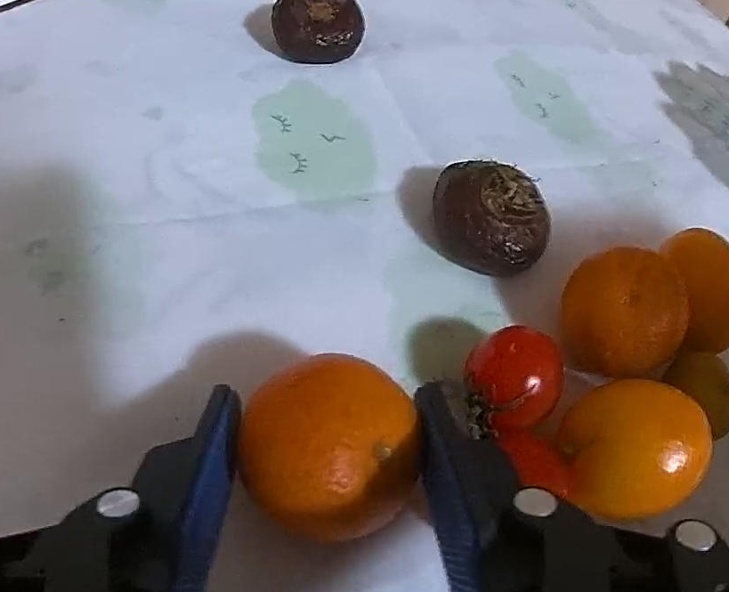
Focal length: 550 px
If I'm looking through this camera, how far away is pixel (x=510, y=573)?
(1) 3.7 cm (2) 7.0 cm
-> 2
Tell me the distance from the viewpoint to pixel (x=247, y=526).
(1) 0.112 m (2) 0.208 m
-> 1
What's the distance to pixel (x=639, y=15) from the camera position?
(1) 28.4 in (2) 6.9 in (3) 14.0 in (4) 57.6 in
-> 3
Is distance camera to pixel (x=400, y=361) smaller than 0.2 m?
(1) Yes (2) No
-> 1
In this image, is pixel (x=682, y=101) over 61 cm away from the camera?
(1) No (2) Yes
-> 1
